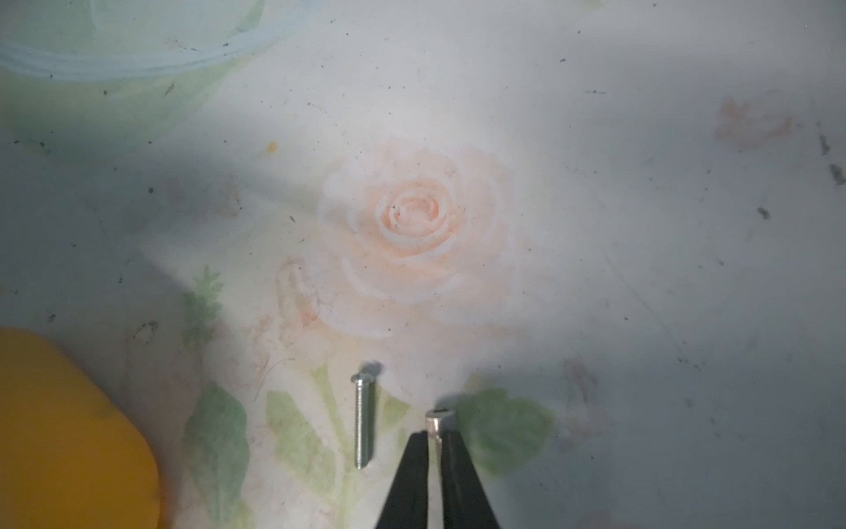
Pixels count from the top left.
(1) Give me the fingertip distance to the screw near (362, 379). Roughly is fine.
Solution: That's about 4 cm.
